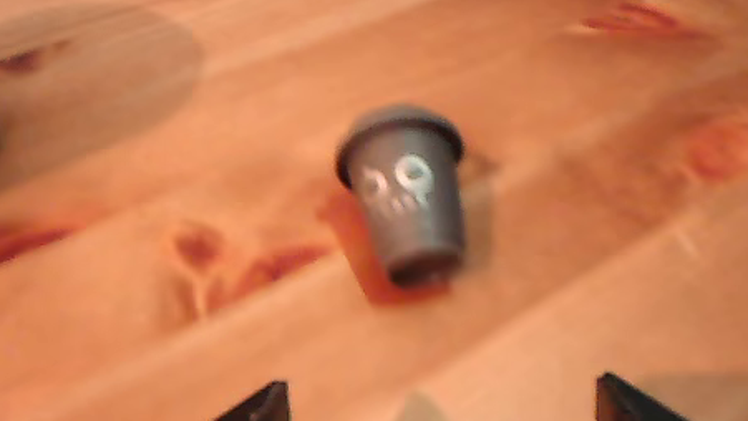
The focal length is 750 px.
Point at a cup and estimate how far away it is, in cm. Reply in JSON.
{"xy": [398, 154], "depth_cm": 19.3}
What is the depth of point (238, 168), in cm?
23.0
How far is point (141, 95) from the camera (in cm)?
25.1
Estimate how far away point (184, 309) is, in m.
0.19
